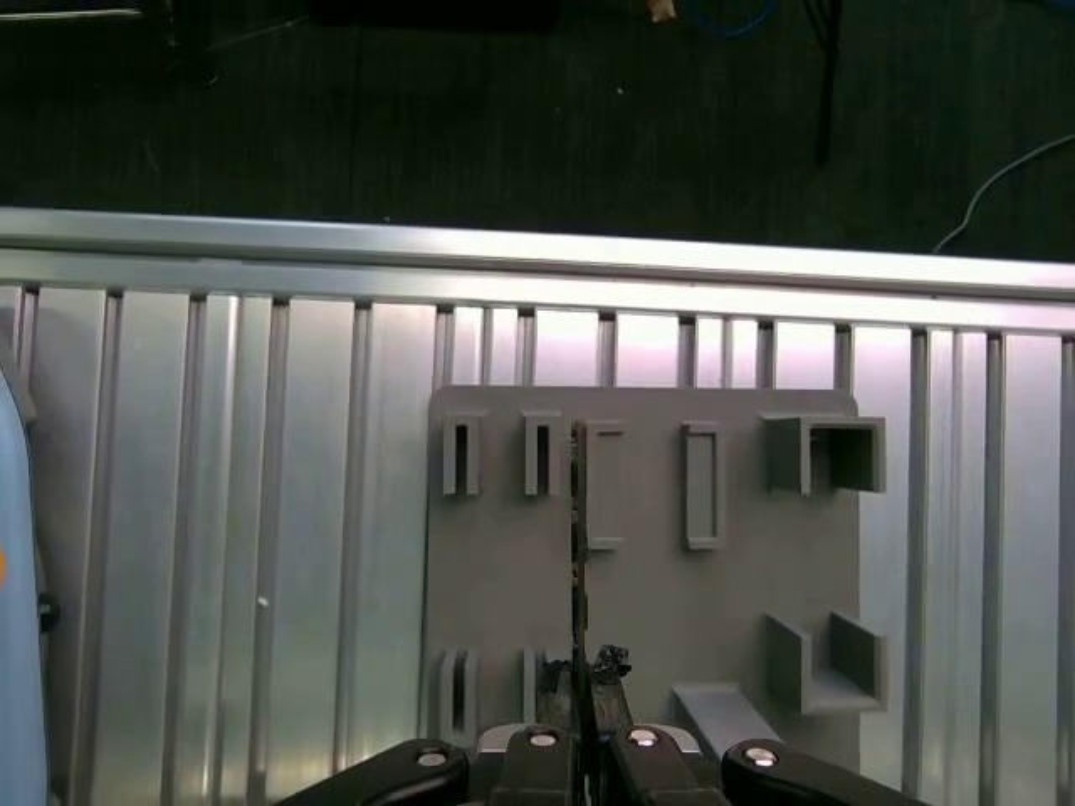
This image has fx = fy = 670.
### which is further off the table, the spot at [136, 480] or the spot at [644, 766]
spot at [644, 766]

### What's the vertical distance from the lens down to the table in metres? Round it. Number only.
0.32

